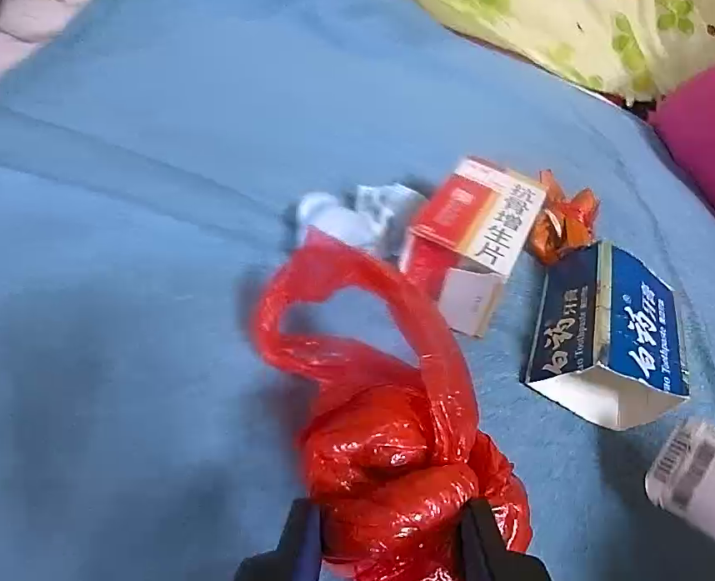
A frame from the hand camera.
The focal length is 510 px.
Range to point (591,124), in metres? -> roughly 0.514 m
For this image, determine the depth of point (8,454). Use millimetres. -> roughly 140 mm
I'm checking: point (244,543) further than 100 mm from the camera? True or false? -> true
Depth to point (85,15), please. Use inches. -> roughly 14.4 in
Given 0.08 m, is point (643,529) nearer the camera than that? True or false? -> false
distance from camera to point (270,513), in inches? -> roughly 6.0 in
